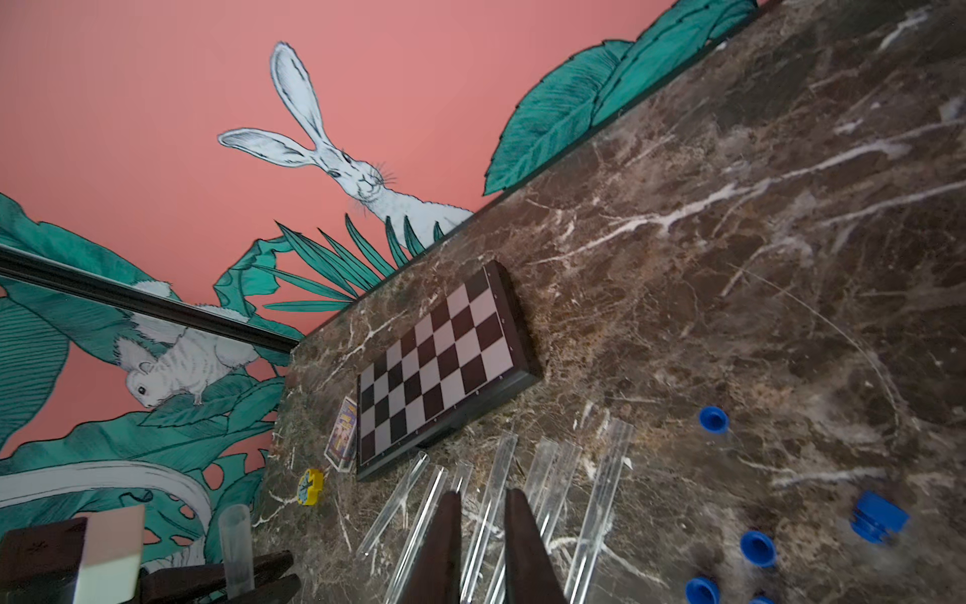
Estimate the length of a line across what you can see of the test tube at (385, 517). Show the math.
Physical size: about 15.7 cm
Edge pixels: (359, 558), (426, 453)
Size in pixels = sqrt((426 - 359)^2 + (558 - 453)^2) = 125 px
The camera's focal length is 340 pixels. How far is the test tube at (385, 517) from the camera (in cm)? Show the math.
Depth = focal length * physical size / size in pixels = 340 * 15.7 / 125 = 42.7 cm
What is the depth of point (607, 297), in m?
0.315
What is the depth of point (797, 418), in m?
0.205
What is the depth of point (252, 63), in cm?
36.4
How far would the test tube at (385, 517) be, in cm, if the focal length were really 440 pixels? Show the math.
Depth = focal length * physical size / size in pixels = 440 * 15.7 / 125 = 55.3 cm
